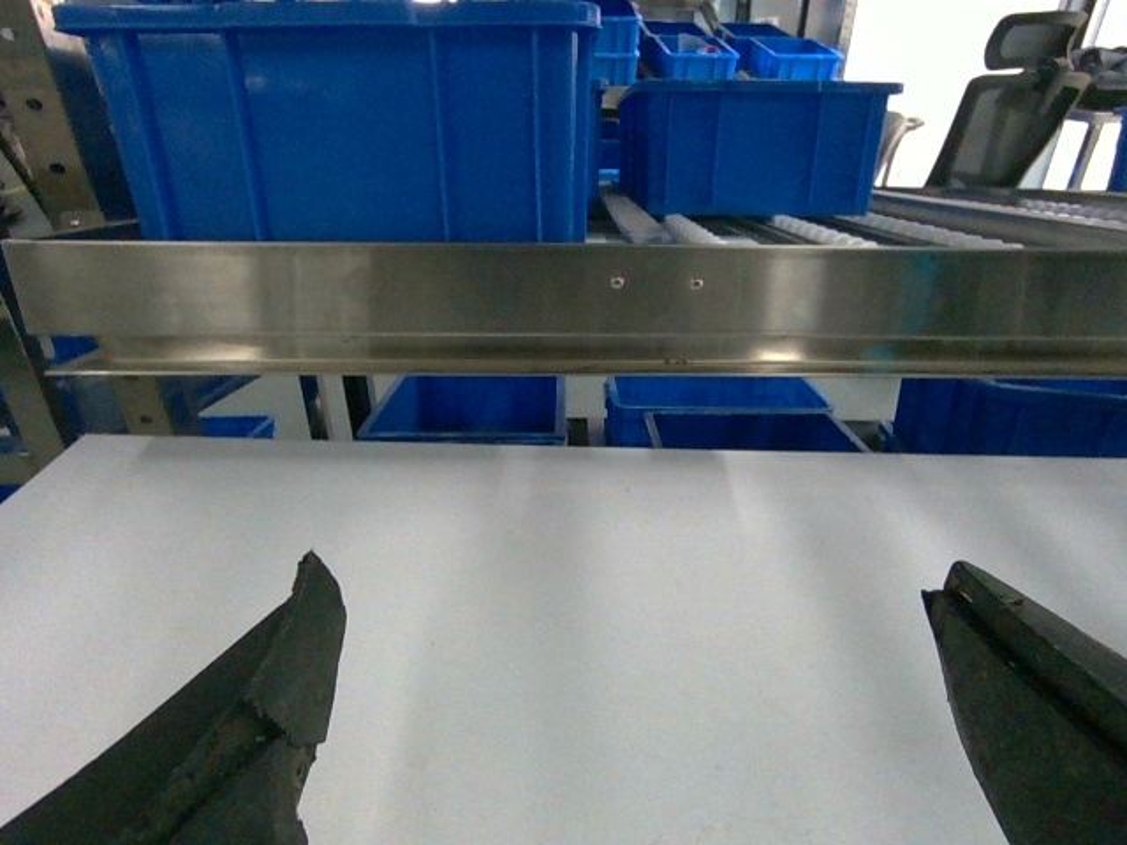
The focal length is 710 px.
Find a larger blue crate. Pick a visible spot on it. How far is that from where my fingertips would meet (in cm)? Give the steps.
Where the fingertips would meet: pixel (641, 599), depth ~ 10.0 cm
Larger blue crate: pixel (337, 115), depth ~ 47.7 cm
Forward = object depth - fingertip depth = 47.7 - 10.0 = 37.7 cm
Right of the fingertips ~ -17.3 cm
Down from the fingertips ~ -24.3 cm
Straight-line distance = sqrt(forward**2 + right**2 + down**2) = sqrt(37.7**2 + (-17.3)**2 + (-24.3)**2) = 48.1 cm
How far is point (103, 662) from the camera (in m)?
0.414
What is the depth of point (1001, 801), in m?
0.087
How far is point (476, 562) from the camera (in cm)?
49.2
